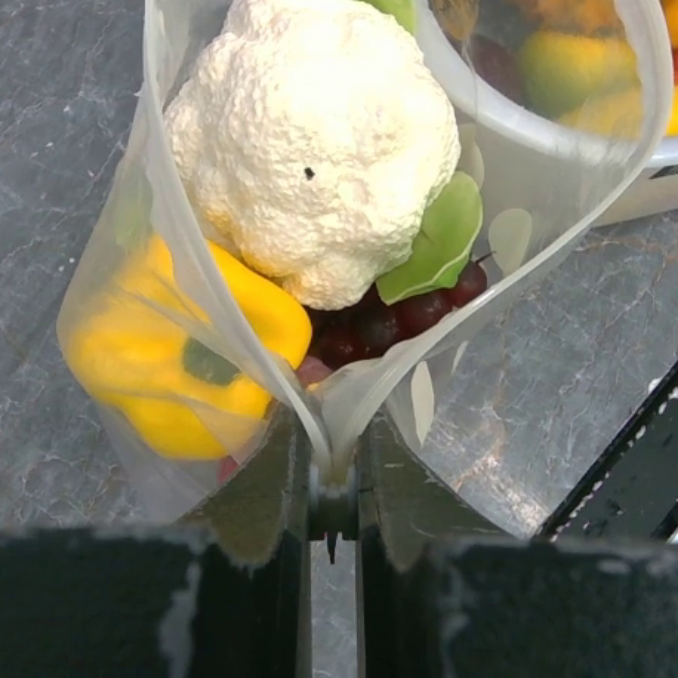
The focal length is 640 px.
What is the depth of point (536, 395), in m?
0.36
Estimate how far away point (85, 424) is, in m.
0.34
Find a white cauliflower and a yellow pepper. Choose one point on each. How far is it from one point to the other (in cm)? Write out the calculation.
White cauliflower: at (310, 119), depth ≈ 19.6 cm
Yellow pepper: at (193, 404), depth ≈ 18.0 cm
Gap across the image ≈ 9.1 cm
Depth gap = 19.6 - 18.0 = 1.6 cm
Distance = sqrt(gap across the image^2 + depth gap^2) = sqrt(9.1^2 + 1.6^2) = 9.2 cm
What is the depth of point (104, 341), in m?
0.18
